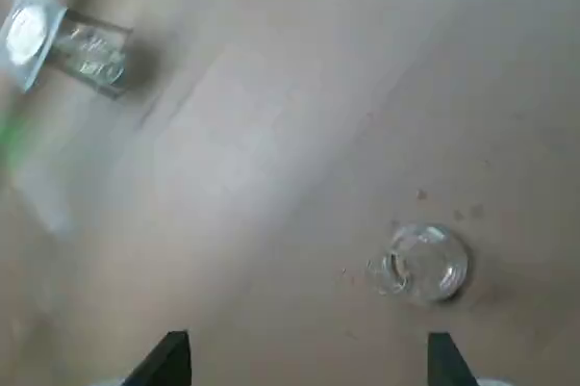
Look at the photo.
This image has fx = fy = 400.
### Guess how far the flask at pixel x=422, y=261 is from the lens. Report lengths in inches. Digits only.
17.5

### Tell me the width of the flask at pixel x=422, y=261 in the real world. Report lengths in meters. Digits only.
0.110

